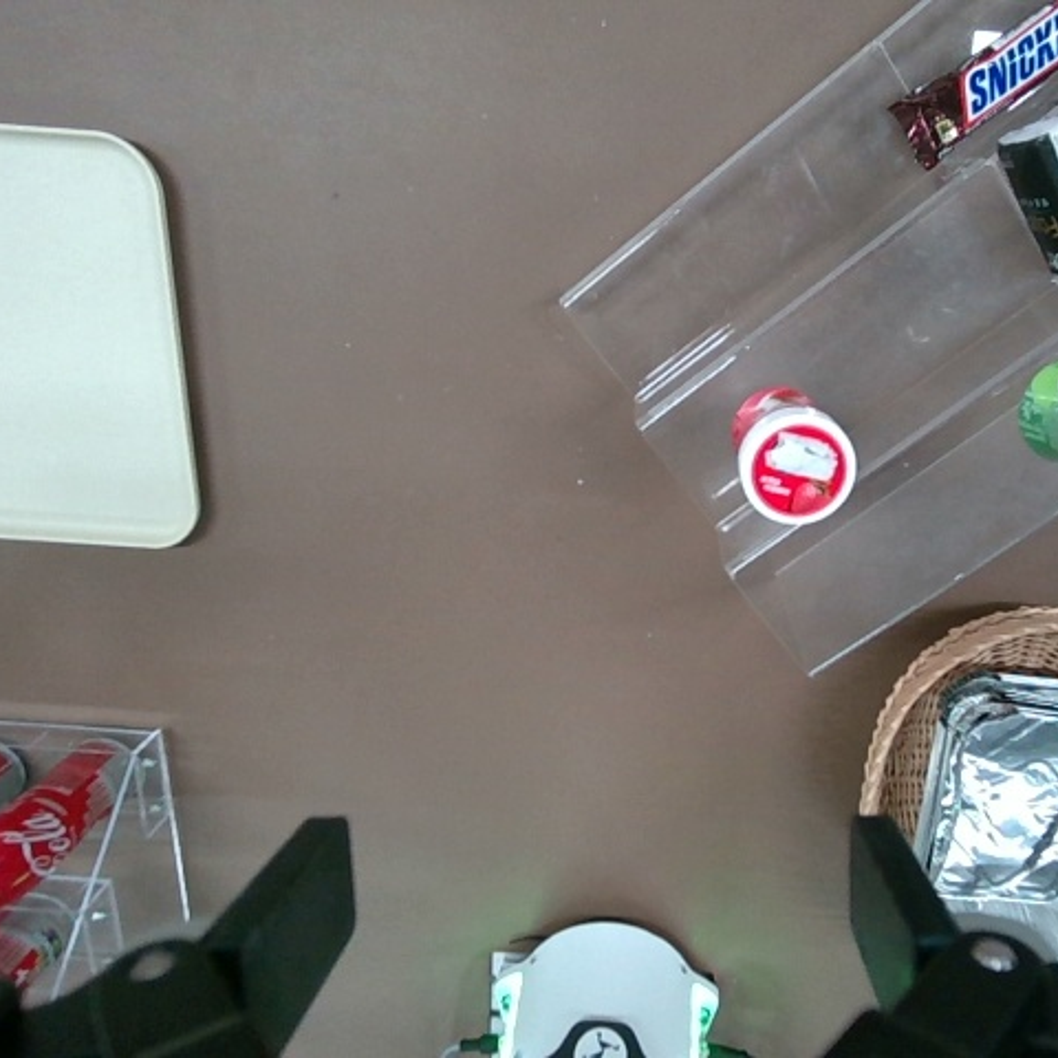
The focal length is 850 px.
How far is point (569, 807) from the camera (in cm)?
66.5
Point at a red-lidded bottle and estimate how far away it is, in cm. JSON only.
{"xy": [18, 847], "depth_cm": 53.0}
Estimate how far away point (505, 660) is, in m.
0.624
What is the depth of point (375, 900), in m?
0.697
